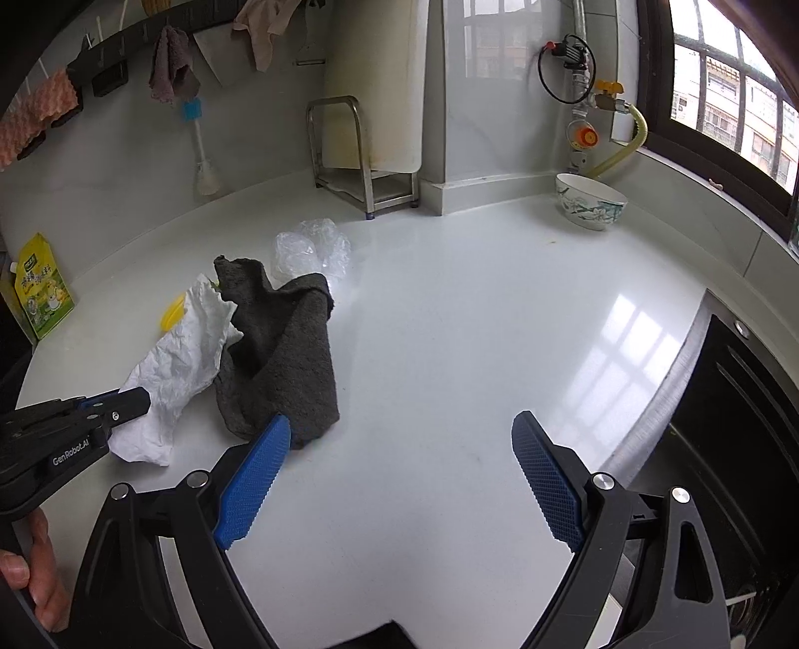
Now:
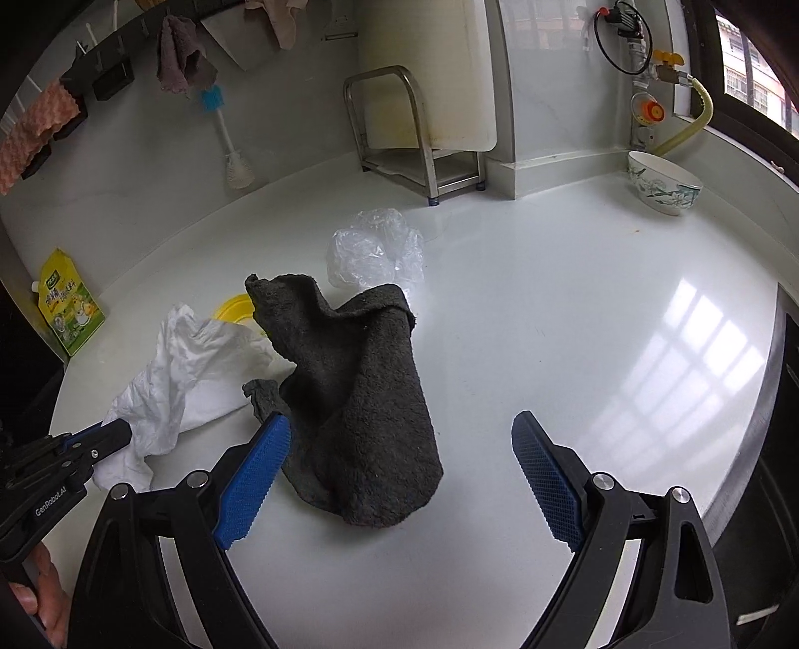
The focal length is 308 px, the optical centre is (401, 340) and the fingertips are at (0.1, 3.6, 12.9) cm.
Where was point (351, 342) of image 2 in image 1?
[283, 315]
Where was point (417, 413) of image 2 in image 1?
[322, 367]
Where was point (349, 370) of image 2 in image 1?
[277, 333]
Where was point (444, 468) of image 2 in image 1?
[340, 413]
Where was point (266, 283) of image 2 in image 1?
[227, 263]
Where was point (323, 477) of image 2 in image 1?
[248, 413]
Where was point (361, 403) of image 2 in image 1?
[281, 354]
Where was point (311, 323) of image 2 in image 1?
[256, 297]
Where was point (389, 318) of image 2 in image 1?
[311, 297]
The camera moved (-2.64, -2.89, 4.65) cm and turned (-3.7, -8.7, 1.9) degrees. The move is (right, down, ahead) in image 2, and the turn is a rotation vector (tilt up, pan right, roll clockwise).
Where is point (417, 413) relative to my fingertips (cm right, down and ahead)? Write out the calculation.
In image 1: (322, 367)
Lens distortion: small
With the camera's turn undone = (322, 367) rotated by (3.7, 8.7, -1.9) degrees = (371, 348)
Parallax in y = 348 − 413 = -65 px
Pixels from centre = 348 − 340 = 8 px
Depth = (focal length × move down − pixels from centre × move ahead) ÷ parallax = (308 × (-2.89) − 8 × 4.65) ÷ (-65) = (-890.12 − 37.2) ÷ (-65) = -927.32 ÷ (-65) = 14.3 cm
Right of the camera = (x − centre x) × depth ÷ focal length = (417 − 401) × 14.3 ÷ 308 = 0.7 cm
Down from the camera = (y − centre y) × depth ÷ focal length = (413 − 340) × 14.3 ÷ 308 = 3.4 cm
Offset = (right, down, depth) − fingertips = (0.7, 3.4, 14.3) − (0.1, 3.6, 12.9) = (0.6, -0.2, 1.4) cm
Between the fingers? maybe
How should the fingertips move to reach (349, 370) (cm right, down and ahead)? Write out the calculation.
In image 1: (277, 333)
Lens distortion: small
With the camera's turn undone = (277, 333) rotated by (3.7, 8.7, -1.9) degrees = (328, 317)
Parallax in y = 317 − 370 = -53 px
Pixels from centre = 317 − 340 = -23 px
Depth = (focal length × move down − pixels from centre × move ahead) ÷ parallax = (308 × (-2.89) − (-23) × 4.65) ÷ (-53) = (-890.12 − (-106.95)) ÷ (-53) = -783.17 ÷ (-53) = 14.8 cm
Right of the camera = (x − centre x) × depth ÷ focal length = (349 − 401) × 14.8 ÷ 308 = -2.5 cm
Down from the camera = (y − centre y) × depth ÷ focal length = (370 − 340) × 14.8 ÷ 308 = 1.4 cm
Offset = (right, down, depth) − fingertips = (-2.5, 1.4, 14.8) − (0.1, 3.6, 12.9) = (-2.6, -2.2, 1.9) cm
Between the fingers? no
